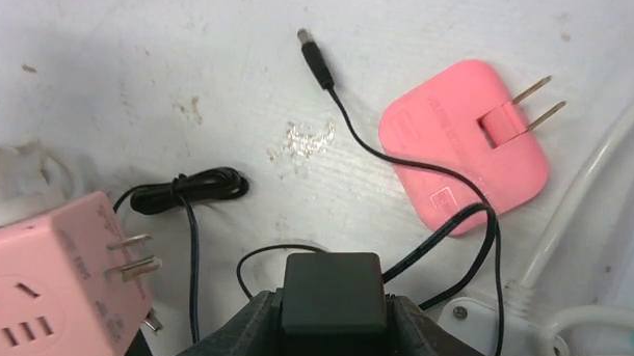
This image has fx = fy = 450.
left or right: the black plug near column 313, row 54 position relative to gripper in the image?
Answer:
left
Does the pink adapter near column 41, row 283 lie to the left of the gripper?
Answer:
yes
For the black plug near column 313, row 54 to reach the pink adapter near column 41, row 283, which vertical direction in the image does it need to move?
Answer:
down
